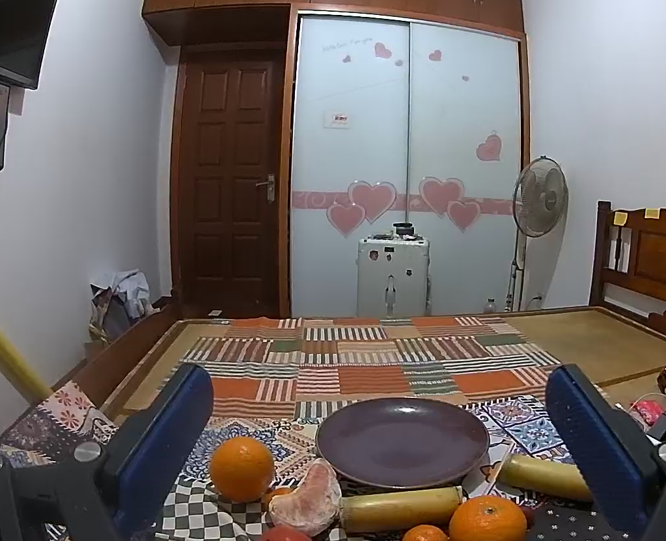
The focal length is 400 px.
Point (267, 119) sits 2.8 metres from the camera.
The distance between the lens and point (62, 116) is 1.4 metres.
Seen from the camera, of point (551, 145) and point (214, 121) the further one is point (214, 121).
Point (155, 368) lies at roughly 1.1 metres from the camera.
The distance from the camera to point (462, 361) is 1.1 metres.
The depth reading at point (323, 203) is 2.3 metres.
